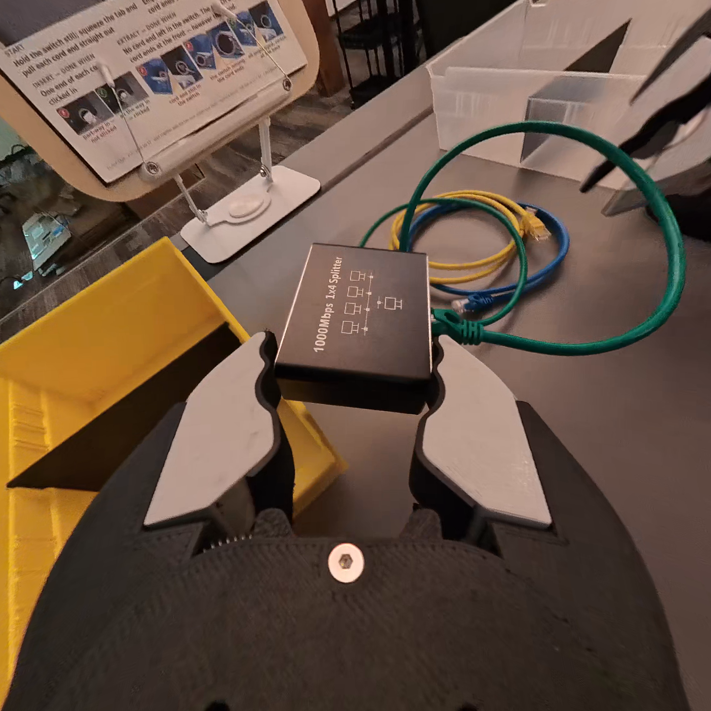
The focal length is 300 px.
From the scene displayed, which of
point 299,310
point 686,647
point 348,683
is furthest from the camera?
point 686,647

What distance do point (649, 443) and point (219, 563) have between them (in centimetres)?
27.5

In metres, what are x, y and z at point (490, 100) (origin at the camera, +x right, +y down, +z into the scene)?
(0.160, -0.302, 0.354)

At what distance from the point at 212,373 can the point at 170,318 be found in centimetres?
31.6

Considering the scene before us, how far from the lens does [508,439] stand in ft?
0.25

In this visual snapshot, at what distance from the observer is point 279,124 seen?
8.497 ft

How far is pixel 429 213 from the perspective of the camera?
371 millimetres

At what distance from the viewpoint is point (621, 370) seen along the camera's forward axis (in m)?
0.23

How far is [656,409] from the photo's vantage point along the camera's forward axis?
215 millimetres

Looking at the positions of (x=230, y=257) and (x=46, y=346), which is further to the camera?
(x=230, y=257)

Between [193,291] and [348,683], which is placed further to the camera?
[193,291]

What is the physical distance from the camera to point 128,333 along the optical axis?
0.34 meters

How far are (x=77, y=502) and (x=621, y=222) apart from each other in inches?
22.58

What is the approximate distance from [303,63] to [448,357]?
1.508 feet

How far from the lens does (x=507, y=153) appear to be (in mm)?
390

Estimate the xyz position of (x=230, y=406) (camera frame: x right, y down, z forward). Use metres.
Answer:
(-0.036, 0.015, 0.087)

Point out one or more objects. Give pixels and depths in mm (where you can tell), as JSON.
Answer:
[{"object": "clear plastic box", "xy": [538, 96]}, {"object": "black switch", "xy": [357, 307], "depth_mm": 128}, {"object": "white stand", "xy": [250, 215], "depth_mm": 484}, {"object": "green cord", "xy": [669, 246]}, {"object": "blue cord", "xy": [565, 243]}, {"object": "yellow bin", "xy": [96, 365], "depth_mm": 337}]

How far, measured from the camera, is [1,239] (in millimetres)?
2964
